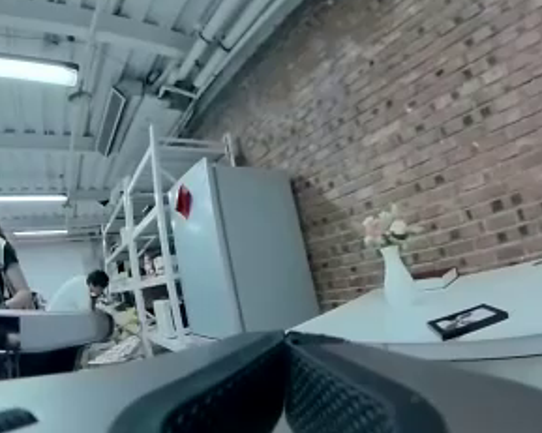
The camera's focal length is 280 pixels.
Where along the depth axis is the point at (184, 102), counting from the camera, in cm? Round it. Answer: ~250 centimetres
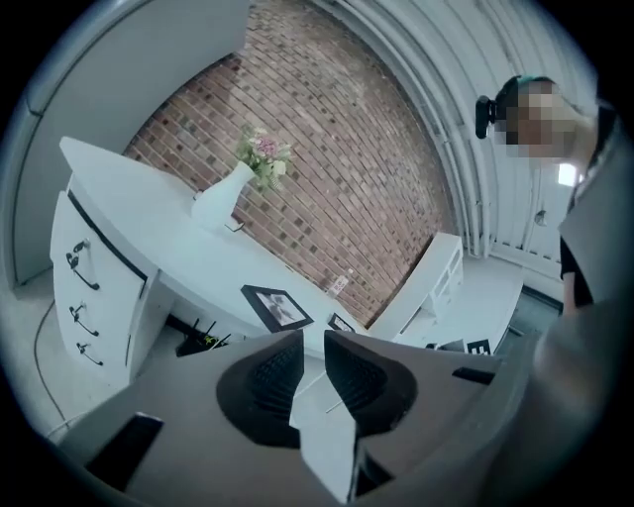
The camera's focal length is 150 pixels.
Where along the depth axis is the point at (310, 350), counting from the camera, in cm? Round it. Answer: ~27 centimetres
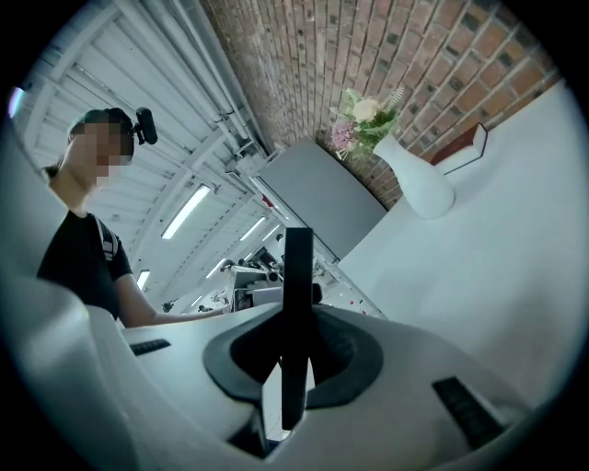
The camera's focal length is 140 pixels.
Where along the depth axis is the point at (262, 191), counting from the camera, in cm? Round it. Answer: ~102 centimetres
